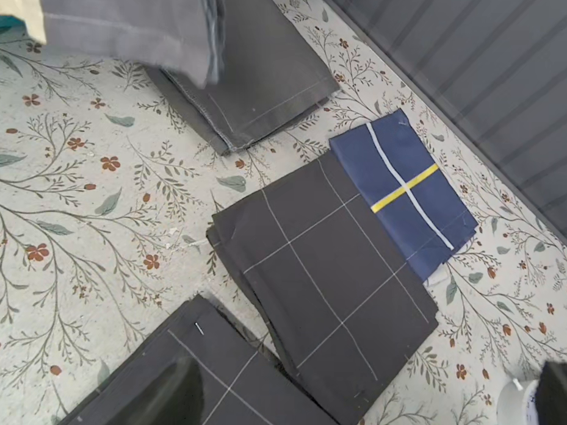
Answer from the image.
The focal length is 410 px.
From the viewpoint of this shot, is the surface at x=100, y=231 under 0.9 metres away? Yes.
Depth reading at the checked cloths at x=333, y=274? Roughly 0.467 metres from the viewpoint.
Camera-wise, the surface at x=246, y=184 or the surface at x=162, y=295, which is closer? Closer: the surface at x=162, y=295
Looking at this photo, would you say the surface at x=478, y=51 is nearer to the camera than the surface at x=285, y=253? No.
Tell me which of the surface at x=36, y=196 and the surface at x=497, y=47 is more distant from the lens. The surface at x=497, y=47 is the farther one.
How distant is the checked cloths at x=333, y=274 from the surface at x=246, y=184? About 0.139 metres, straight-line.
